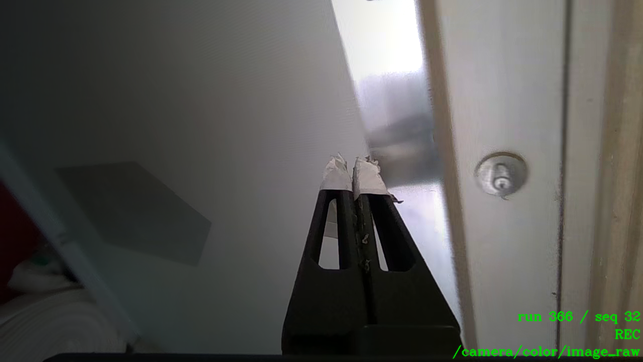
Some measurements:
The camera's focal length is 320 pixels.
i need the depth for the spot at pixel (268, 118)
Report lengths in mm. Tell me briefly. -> Close to 323mm.
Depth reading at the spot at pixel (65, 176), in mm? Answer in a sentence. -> The camera is 419mm from the spot at pixel (65, 176).
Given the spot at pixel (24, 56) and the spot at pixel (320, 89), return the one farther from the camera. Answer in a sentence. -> It's the spot at pixel (24, 56).
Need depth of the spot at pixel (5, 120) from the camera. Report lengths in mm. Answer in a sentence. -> That's 394mm.
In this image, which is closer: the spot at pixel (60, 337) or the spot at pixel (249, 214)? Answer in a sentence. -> The spot at pixel (249, 214) is in front.
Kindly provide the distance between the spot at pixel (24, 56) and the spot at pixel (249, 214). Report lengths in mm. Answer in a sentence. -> It's about 295mm.
